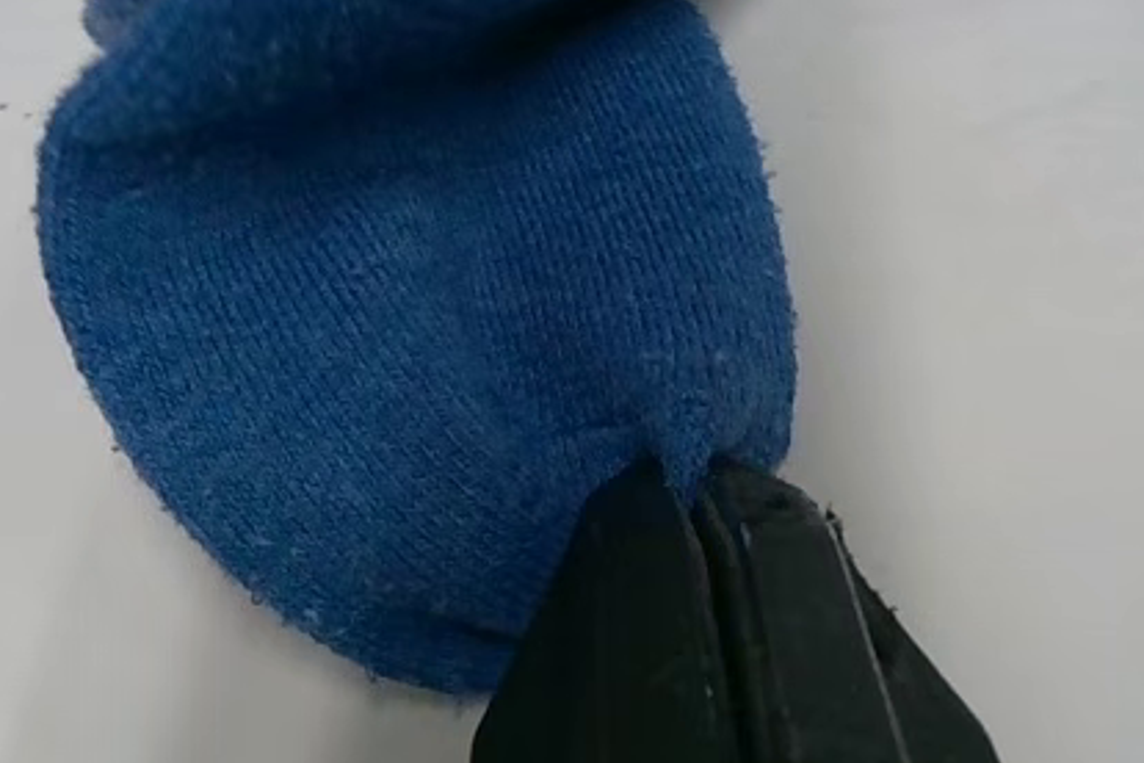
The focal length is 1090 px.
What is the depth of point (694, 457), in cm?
9.1
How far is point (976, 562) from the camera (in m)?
0.102
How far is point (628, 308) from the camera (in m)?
0.097
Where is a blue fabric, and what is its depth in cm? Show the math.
Position in the image: (410, 244)
Endpoints: (47, 133), (774, 224)
Apparent size = √((774 - 47)² + (224 - 133)²) = 733 px
Physical size ≈ 6.7 cm
Depth = focal length × physical size / apparent size = 1090 × 6.7 / 733 = 10.0 cm
